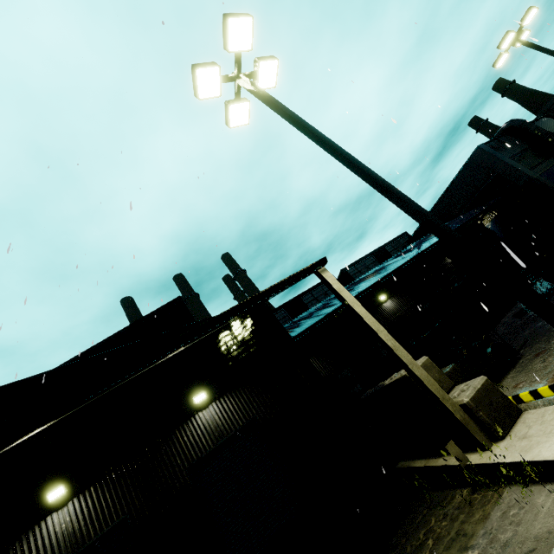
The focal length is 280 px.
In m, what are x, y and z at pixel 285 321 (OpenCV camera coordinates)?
(0.71, 3.83, 23.83)

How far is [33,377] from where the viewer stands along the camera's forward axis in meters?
10.8

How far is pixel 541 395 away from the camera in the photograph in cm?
580

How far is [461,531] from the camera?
5.16 meters

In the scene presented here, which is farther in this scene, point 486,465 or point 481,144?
point 481,144

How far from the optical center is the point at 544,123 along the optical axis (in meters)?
29.6

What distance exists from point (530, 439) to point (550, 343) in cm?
429

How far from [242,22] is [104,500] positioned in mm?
14248

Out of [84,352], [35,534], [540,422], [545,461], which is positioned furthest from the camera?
[84,352]

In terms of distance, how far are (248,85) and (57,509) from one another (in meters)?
13.8

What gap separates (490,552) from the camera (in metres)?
4.29

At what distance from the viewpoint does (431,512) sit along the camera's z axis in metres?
6.52

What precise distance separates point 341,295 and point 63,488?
10845 millimetres

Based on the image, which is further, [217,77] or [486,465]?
[217,77]

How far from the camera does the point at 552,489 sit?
14.1ft

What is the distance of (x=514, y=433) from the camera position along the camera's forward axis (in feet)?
18.6

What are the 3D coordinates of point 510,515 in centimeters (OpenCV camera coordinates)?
(388, 397, 461)

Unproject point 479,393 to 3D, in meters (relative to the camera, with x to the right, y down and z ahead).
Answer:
(4.54, 2.60, 6.19)

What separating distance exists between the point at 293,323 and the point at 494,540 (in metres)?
14.0

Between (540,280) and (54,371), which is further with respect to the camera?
(540,280)

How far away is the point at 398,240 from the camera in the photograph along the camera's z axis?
104 feet

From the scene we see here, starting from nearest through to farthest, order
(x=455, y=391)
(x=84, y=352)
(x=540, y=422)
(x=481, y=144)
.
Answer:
(x=540, y=422), (x=455, y=391), (x=84, y=352), (x=481, y=144)

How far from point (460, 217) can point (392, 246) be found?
6904mm
